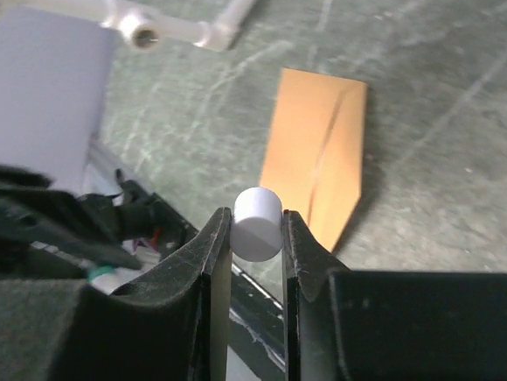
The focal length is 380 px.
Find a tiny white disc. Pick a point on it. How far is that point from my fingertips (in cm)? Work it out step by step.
Where the fingertips would meet: at (262, 217), depth ≈ 14.9 cm
Tiny white disc: at (255, 238), depth ≈ 13.6 cm
Ahead = object depth - fingertip depth = 13.6 - 14.9 = -1.3 cm
Right of the fingertips ≈ -0.2 cm
Down from the fingertips ≈ 0.6 cm
Total distance = √(ahead² + right² + down²) = √((-1.3)² + (-0.2)² + 0.6²) = 1.4 cm
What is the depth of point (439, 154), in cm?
35.7
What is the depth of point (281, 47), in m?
0.480
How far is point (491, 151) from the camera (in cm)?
32.8
